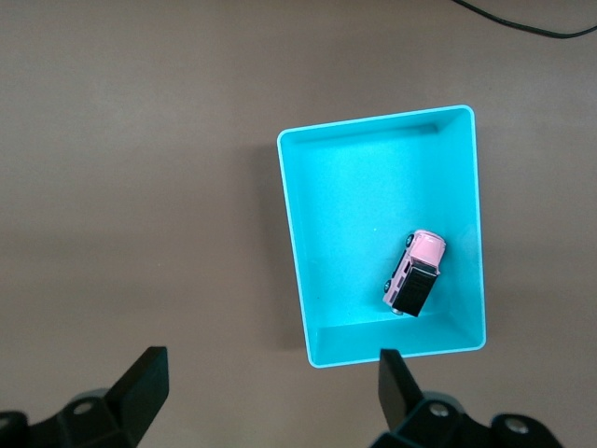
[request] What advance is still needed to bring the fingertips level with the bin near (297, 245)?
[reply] About 322 mm
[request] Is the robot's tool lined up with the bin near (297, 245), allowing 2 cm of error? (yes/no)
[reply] Yes
